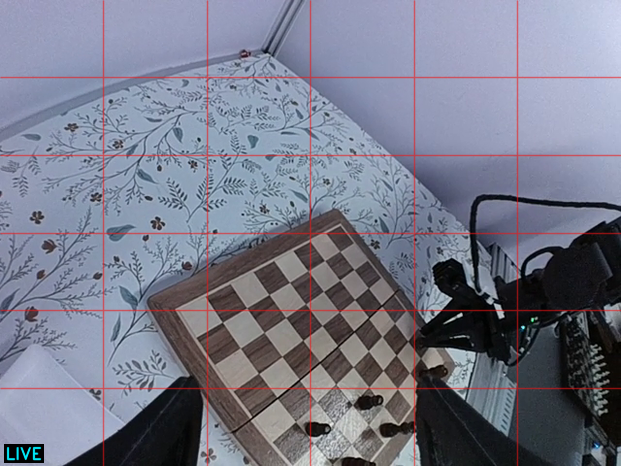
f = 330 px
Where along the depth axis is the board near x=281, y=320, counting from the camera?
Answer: approximately 13.0 in
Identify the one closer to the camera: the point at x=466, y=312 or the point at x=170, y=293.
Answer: the point at x=170, y=293
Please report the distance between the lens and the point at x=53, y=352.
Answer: approximately 8.7 in
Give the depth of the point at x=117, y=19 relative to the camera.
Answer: approximately 13.7 in
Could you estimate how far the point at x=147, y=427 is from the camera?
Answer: approximately 2.4 in
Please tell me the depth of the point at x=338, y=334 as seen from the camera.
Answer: approximately 13.8 in
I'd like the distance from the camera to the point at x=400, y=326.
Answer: approximately 15.7 in
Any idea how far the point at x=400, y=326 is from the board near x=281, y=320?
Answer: approximately 6.4 in
